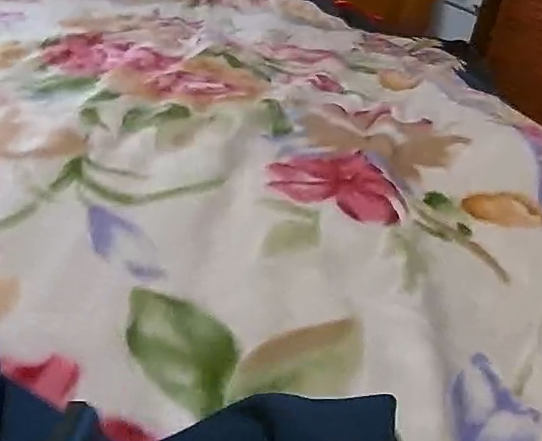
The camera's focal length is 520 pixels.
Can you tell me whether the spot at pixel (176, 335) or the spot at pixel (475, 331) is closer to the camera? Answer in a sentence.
Of the spot at pixel (176, 335) and the spot at pixel (475, 331), the shallower in depth is the spot at pixel (176, 335).
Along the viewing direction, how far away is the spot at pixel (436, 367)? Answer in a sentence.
The spot at pixel (436, 367) is at a depth of 10.8 inches.
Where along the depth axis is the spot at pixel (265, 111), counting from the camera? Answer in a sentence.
From the lens, the spot at pixel (265, 111) is about 22.7 inches away.
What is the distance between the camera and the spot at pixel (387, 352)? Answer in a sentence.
Along the camera's viewing axis, the spot at pixel (387, 352) is 10.9 inches out.
